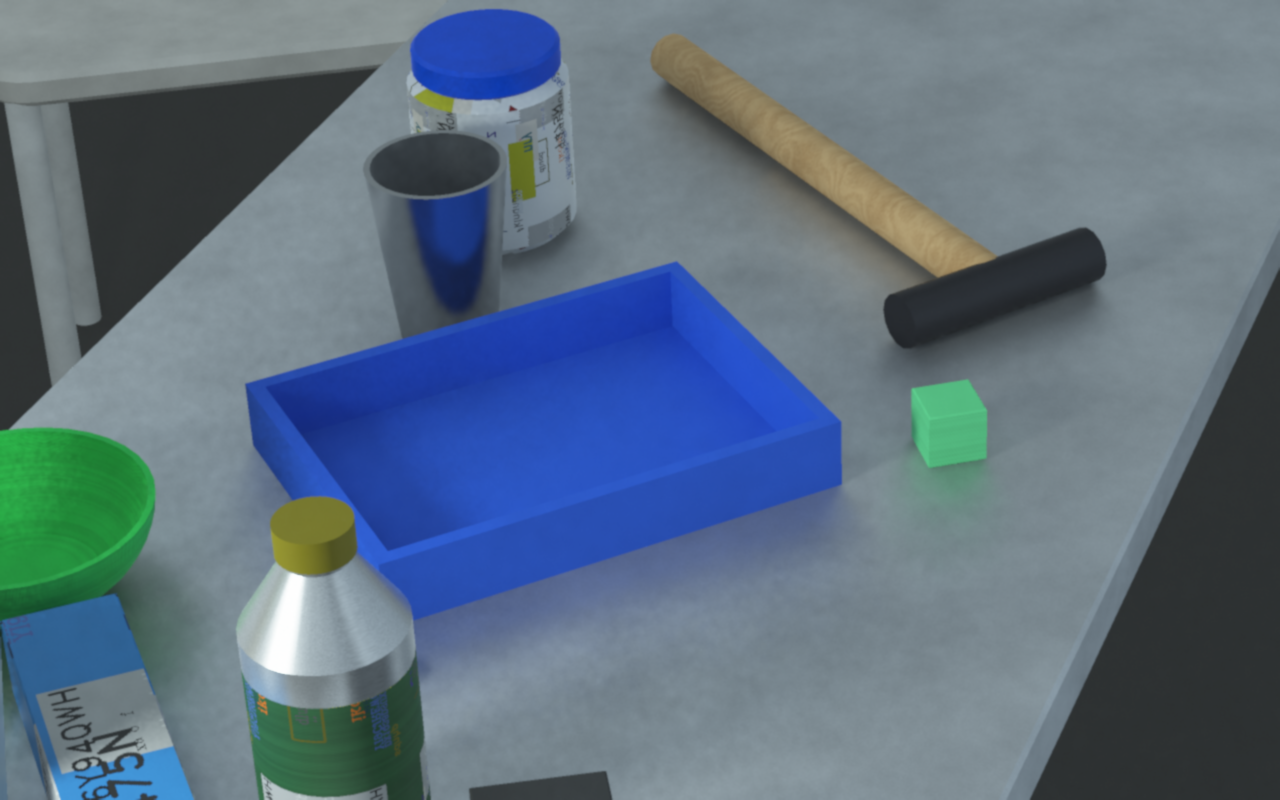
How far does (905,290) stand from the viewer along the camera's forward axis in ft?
4.870

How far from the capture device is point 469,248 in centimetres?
146.9

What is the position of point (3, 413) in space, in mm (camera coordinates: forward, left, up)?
(2975, 593, -13)

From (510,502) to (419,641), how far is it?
10.0 centimetres

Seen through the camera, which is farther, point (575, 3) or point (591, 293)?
point (575, 3)

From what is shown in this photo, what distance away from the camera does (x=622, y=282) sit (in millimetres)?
1487

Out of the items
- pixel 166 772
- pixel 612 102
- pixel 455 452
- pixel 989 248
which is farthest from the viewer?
pixel 612 102

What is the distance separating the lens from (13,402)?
2990 mm

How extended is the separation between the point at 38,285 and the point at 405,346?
1264 mm

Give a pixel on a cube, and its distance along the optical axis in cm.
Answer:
(949, 423), 139.4 cm

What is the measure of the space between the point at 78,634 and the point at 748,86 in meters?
0.550

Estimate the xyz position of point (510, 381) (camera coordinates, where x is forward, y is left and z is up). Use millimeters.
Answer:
(1475, 60, 9)

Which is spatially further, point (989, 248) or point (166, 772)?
point (989, 248)

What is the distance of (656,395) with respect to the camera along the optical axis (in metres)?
1.459

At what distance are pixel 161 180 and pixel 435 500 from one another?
201.2 centimetres

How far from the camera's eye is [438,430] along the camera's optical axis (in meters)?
1.442

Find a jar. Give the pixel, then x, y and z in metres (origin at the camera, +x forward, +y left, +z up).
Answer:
[505,105], at (1.532, 0.064, 0.141)

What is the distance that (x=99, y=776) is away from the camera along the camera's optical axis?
1.191 m

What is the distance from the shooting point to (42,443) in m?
1.387
